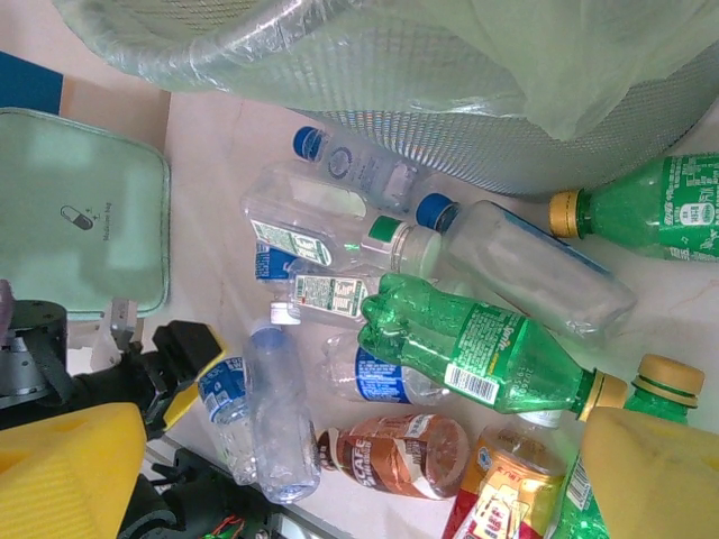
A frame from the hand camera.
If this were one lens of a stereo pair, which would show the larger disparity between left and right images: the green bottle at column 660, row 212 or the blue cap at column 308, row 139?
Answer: the green bottle
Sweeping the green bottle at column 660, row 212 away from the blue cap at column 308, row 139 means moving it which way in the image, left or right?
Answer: right
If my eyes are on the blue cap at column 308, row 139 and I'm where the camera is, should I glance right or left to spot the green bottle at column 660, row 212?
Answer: right
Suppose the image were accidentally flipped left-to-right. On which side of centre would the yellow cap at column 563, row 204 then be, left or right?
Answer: left
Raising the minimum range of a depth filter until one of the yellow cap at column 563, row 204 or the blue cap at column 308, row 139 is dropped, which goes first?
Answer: the yellow cap
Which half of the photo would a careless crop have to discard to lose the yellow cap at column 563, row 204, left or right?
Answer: right
